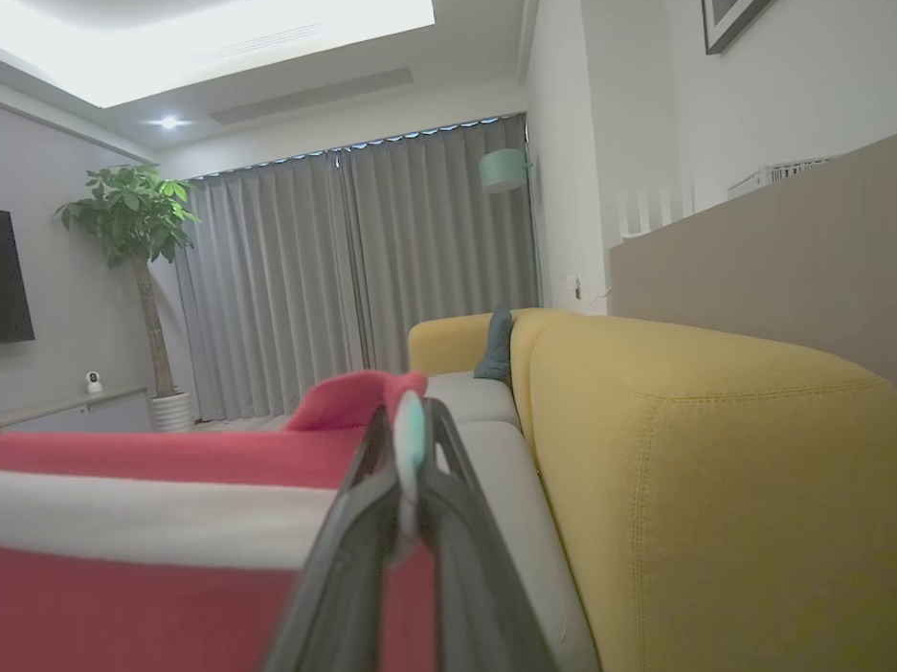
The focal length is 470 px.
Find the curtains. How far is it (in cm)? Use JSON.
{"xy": [348, 273], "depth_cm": 381.9}
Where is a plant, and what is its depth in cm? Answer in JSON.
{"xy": [130, 214], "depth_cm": 309.9}
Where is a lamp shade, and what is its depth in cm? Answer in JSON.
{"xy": [504, 170], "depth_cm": 299.5}
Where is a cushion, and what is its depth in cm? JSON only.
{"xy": [497, 343], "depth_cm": 236.1}
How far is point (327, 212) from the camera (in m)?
3.778
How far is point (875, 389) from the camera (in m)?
0.430
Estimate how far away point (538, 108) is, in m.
2.803
